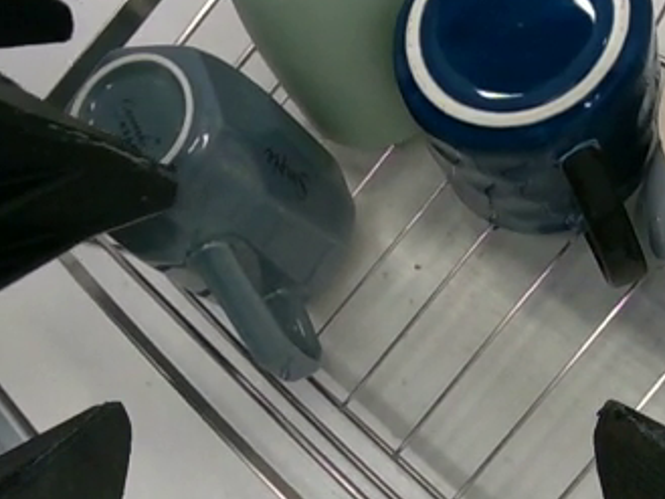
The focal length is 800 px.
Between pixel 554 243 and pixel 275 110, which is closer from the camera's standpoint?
pixel 275 110

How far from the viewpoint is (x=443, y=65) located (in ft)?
0.84

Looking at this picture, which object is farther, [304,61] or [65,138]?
[304,61]

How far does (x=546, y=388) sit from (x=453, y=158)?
0.366 ft

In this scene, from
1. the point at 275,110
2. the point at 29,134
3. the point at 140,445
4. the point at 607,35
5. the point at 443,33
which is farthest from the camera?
the point at 140,445

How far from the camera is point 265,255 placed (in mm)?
295

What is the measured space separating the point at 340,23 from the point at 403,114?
6.3 cm

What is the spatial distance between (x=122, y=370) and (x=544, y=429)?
0.686 ft

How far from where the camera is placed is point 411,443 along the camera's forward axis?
335 mm

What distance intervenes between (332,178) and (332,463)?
0.406 ft

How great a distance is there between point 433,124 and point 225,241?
0.262 ft

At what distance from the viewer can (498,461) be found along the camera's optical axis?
1.047 ft

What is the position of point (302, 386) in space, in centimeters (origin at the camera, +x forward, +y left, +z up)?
(36.1, 1.4, -6.3)

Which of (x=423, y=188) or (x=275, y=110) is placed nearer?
(x=275, y=110)

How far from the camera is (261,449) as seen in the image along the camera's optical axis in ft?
1.18

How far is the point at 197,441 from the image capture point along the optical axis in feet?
1.22

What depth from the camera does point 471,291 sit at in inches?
13.61

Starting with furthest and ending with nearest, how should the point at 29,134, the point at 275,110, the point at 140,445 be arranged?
1. the point at 140,445
2. the point at 275,110
3. the point at 29,134

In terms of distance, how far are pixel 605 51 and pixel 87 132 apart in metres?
0.15

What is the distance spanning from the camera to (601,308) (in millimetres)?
323

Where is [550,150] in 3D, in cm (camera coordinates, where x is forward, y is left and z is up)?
(24.3, -6.7, 3.0)

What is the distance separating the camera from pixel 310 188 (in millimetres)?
301

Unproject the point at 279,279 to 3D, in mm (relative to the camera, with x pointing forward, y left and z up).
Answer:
(310, 20, -12)
